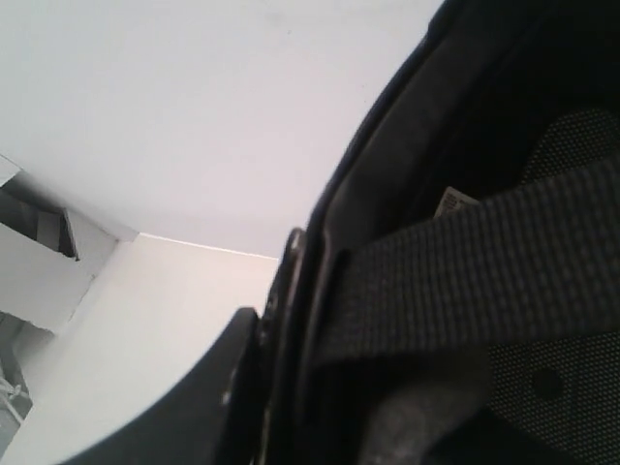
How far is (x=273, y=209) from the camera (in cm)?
90.7

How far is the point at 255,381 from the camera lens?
0.292ft

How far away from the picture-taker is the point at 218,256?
4.252 feet

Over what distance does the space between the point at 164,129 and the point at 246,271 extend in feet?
1.66

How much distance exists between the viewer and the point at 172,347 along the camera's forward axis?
1242mm

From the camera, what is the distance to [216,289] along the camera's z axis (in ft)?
4.07

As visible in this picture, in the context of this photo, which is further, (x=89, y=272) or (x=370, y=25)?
(x=89, y=272)

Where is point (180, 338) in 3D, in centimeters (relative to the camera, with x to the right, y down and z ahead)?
(-33.2, 32.7, 123.9)

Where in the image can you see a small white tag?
[456, 201]

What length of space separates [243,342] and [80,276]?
175.4 cm

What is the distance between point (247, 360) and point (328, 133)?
543 millimetres

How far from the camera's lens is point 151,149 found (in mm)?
884

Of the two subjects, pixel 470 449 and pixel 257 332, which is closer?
pixel 470 449

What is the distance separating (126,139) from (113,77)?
0.650 feet

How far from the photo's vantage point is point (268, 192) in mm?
846

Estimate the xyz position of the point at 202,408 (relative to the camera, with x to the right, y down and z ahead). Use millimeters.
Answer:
(-16, 30, 73)

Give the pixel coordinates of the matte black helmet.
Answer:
[387,136]

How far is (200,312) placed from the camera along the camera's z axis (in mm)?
1236
